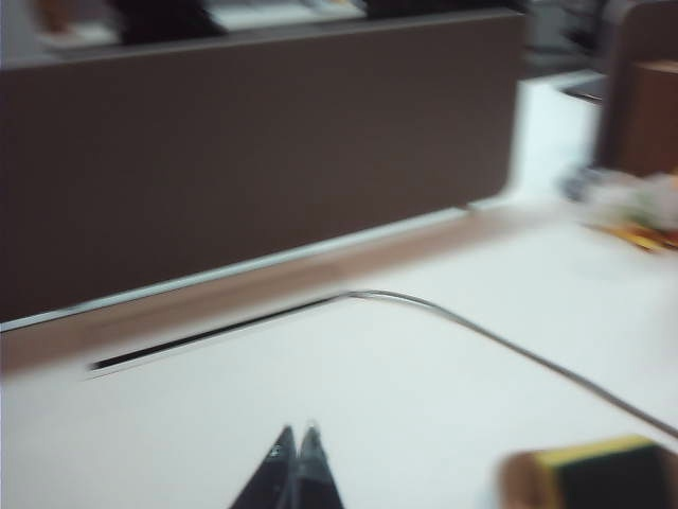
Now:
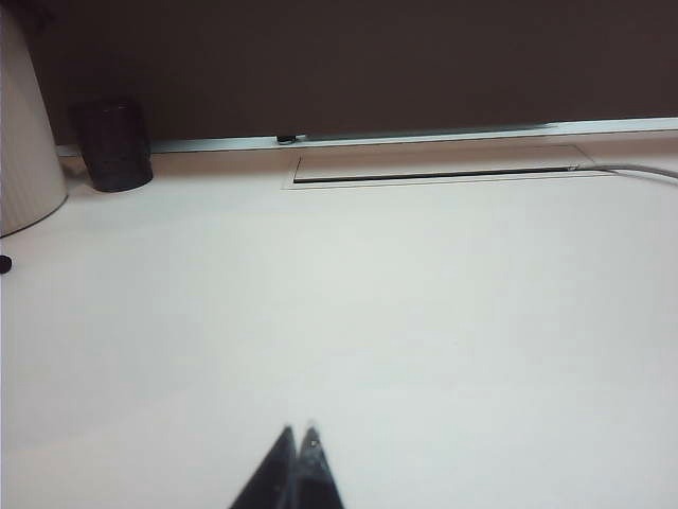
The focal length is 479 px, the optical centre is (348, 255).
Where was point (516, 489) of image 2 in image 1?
out of view
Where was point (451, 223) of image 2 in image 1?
[243, 389]
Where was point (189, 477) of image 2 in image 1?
out of view
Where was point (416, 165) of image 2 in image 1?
[206, 316]
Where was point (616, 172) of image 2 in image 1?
[364, 297]
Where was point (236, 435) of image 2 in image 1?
out of view
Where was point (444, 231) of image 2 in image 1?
[238, 402]
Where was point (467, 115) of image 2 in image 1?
[243, 254]
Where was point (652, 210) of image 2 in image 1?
[388, 337]
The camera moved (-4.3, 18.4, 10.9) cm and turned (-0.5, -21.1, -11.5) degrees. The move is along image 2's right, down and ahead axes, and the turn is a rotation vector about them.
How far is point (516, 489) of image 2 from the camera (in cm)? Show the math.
Match in image 1: out of view, so can't triangulate
Depth by eye ≈ 24.4 cm
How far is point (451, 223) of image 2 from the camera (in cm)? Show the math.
Match in image 1: (243, 389)
Lens distortion: small
Corrected for the turn = (243, 389) rotated by (0.5, 21.1, 11.5) degrees = (397, 376)
Parallax in y = 376 − 223 = 153 px
Pixels from centre = 376 − 255 = 121 px
Depth = (focal length × move down − pixels from centre × move ahead) / parallax = (479 × 18.4 − 121 × 10.9) / 153 = (8813.6 − 1318.9) / 153 = 7494.7 / 153 = 49.0 cm
